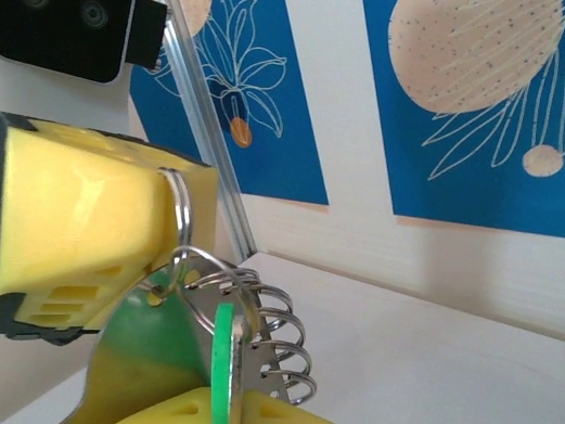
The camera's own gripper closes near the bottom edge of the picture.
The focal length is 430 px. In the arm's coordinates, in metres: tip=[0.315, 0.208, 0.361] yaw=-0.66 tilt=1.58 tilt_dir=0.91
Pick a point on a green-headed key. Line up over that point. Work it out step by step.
Green-headed key: pixel (223, 351)
Spot straight below the gripper: (231, 411)
Error right in the picture ≈ 0.007 m
Error up in the picture ≈ -0.014 m (measured parallel to the ground, though from here the point appears above the landing spot)
Picture right, in the arm's axes = (cos(yaw), sin(yaw)) = (cos(-0.66), sin(-0.66)) = (0.790, -0.613)
Picture up, in the arm's axes = (-sin(yaw), cos(yaw)) = (0.613, 0.790)
Move = error right × picture right + error up × picture up = 0.007 × (0.790, -0.613) + (-0.014) × (0.613, 0.790) = (-0.003, -0.015) m
Goal = tip + move = (0.315, 0.208) + (-0.003, -0.015) = (0.312, 0.193) m
Length of the move = √((-0.003)² + (-0.015)²) = 0.015 m
Lined up before moving (within 0.02 m)? 0.015 < 0.02, so yes
